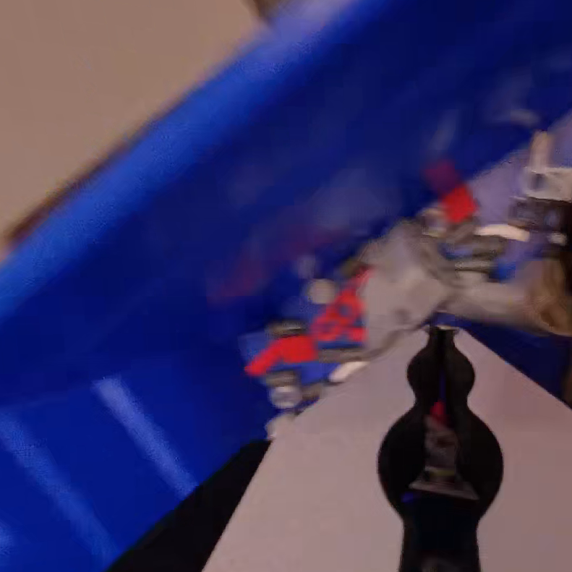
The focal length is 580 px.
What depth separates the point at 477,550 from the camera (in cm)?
6.9

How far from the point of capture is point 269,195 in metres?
0.10

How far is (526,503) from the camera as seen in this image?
0.07 meters

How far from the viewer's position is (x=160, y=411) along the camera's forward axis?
159 millimetres

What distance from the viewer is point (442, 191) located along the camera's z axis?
15.1 centimetres
